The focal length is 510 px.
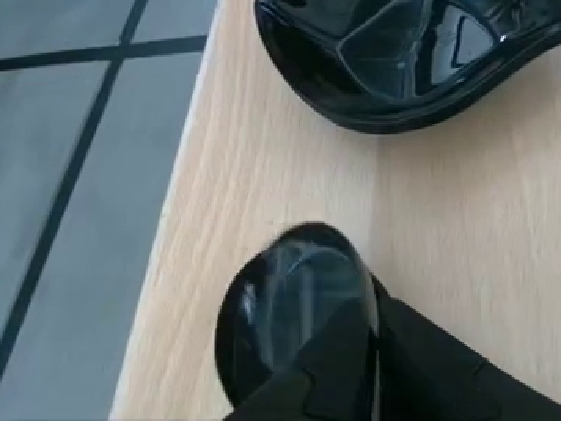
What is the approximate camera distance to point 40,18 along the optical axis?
245.4 cm

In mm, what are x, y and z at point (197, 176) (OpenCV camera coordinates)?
(-33, -13, 211)

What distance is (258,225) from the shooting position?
18.7cm

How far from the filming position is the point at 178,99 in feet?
5.901

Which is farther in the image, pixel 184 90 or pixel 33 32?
pixel 33 32

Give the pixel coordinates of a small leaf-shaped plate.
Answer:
(294, 302)

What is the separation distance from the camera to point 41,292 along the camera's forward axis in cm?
171.6

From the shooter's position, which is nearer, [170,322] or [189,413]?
[189,413]

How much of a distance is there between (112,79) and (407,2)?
2.020 metres

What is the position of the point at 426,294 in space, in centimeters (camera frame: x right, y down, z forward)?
(4.4, 2.5, 14.8)

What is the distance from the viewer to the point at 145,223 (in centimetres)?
163.1

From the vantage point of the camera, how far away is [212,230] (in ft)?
0.643

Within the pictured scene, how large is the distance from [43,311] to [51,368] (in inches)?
7.80

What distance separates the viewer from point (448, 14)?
0.157 m

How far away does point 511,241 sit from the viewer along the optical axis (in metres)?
0.144

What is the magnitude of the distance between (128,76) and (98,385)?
112.4cm

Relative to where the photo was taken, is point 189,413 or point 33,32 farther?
point 33,32

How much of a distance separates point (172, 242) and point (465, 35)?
12.9 cm
